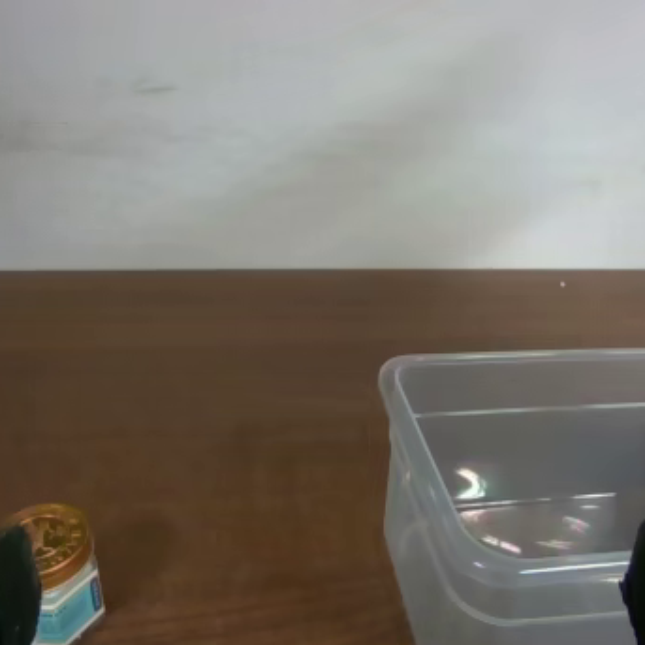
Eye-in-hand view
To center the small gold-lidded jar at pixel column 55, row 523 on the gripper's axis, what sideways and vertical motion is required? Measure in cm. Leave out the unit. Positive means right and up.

(-11.6, -10.6)

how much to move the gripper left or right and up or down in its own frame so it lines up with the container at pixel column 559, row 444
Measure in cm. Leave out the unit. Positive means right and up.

(12.1, -12.6)

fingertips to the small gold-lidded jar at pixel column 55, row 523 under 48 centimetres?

Yes.

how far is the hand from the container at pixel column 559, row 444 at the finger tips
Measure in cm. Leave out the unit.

26.7

